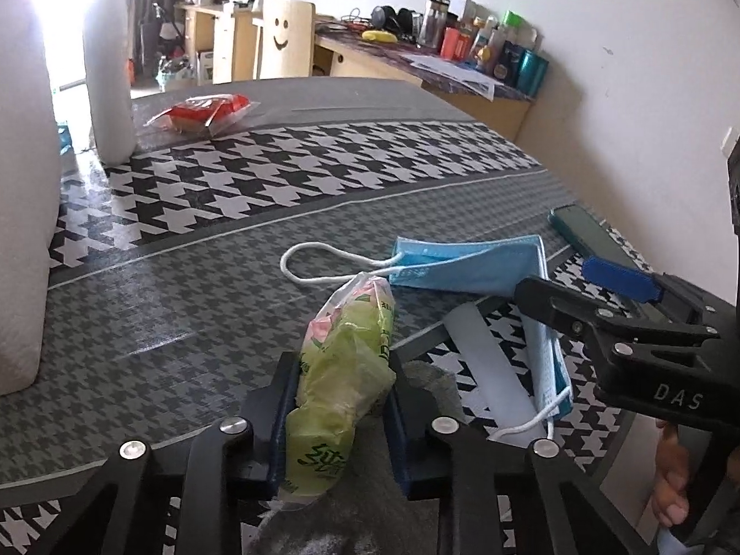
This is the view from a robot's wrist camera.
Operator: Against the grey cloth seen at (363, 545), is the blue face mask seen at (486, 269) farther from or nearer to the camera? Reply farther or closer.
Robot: Farther
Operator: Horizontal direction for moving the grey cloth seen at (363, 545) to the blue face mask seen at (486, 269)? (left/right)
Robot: Right
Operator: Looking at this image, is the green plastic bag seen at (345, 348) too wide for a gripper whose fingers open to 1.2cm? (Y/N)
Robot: Y
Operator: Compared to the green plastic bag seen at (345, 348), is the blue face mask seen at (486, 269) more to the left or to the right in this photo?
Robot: Right
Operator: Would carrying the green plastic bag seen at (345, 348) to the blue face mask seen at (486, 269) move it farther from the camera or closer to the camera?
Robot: Farther
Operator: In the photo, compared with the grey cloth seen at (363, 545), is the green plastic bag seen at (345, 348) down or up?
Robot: Up
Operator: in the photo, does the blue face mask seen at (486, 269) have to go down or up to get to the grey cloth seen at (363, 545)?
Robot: Down
